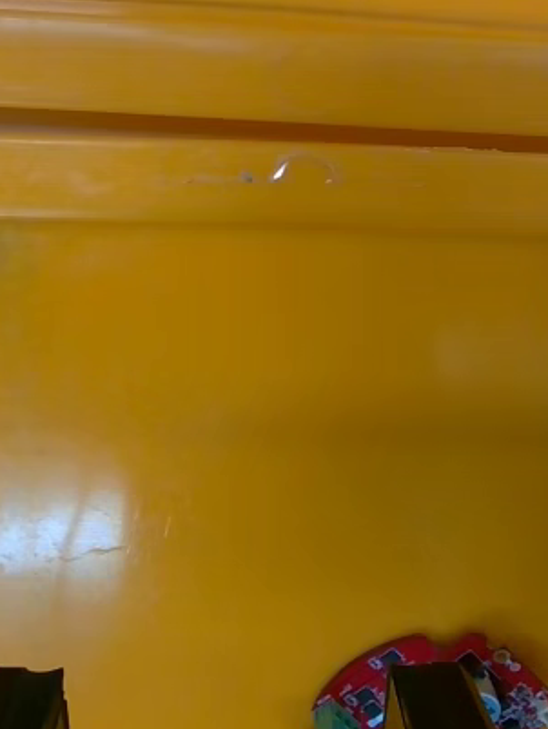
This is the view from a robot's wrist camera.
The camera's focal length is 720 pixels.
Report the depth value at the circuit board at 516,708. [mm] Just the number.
266
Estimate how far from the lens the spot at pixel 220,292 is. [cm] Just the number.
20.0
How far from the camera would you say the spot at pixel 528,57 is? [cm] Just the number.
12.0
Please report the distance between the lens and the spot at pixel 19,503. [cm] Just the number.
22.3
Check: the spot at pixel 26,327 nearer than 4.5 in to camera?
nope
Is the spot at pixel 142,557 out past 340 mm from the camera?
nope
